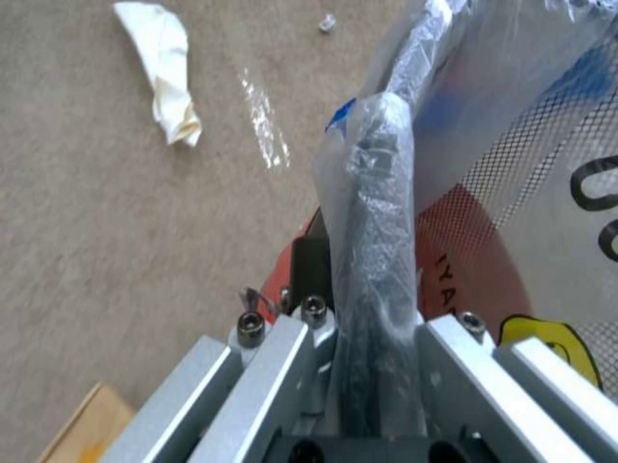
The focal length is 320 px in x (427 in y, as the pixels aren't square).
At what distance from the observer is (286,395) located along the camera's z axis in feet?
0.250

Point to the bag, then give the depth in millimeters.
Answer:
(515, 96), 146 millimeters

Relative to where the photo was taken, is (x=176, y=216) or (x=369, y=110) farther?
(x=176, y=216)

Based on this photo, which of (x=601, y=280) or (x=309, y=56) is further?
(x=309, y=56)

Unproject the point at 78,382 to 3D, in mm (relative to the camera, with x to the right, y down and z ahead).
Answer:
(-267, 131, 361)

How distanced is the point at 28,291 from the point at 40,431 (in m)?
0.124

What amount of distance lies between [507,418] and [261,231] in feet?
1.401

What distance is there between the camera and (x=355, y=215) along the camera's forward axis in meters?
0.097

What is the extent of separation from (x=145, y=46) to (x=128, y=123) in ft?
0.300

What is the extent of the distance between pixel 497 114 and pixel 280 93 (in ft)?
1.502

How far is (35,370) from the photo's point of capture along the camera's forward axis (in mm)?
354

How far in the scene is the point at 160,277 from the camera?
0.418 m

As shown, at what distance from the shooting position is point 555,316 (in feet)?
0.619

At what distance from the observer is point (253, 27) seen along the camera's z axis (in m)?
0.600

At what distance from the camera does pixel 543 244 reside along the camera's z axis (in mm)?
187

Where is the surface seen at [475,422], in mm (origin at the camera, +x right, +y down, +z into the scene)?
(37, 32, 70)

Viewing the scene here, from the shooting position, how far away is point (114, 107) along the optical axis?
0.478 m

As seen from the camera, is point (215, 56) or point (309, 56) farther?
point (309, 56)
